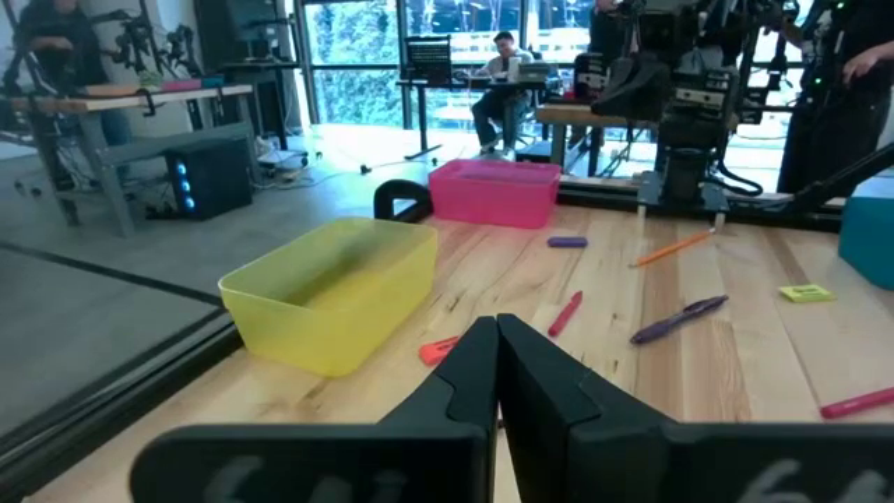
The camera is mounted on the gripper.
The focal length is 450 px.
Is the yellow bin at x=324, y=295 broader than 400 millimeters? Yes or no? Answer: No.
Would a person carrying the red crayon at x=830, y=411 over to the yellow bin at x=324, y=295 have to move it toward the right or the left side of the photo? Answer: left
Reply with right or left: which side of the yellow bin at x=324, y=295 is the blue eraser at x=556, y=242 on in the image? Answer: right
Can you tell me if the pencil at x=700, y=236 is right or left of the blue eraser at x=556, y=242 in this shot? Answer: right
